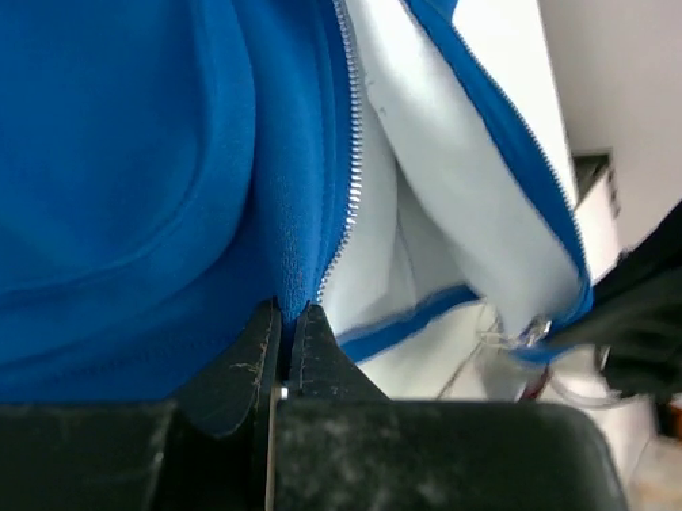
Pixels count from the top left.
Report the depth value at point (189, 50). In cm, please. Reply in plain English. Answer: The z-distance from the camera to point (189, 50) is 20 centimetres.
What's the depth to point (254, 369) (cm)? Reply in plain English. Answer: The distance from the camera to point (254, 369) is 9 centimetres.
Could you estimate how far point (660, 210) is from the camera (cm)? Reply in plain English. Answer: Point (660, 210) is at a depth of 72 centimetres.
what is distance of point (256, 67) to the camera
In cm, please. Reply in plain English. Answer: From where the picture was taken, point (256, 67) is about 20 centimetres away.
